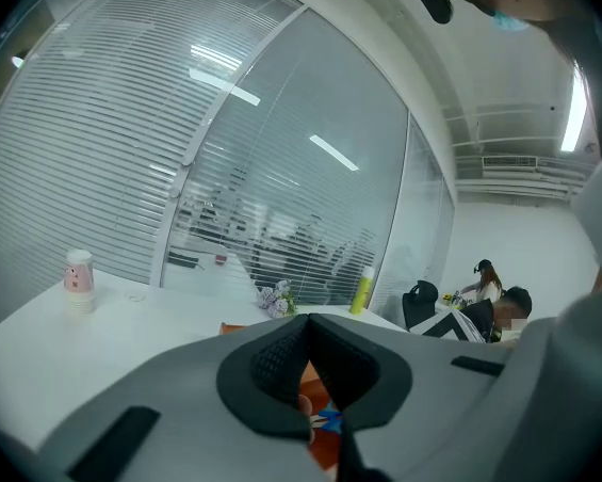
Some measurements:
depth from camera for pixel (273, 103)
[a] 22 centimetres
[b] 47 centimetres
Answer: b
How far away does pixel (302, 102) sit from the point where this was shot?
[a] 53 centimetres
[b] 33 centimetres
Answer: a
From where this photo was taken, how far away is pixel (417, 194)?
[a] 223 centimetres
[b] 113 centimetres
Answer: b
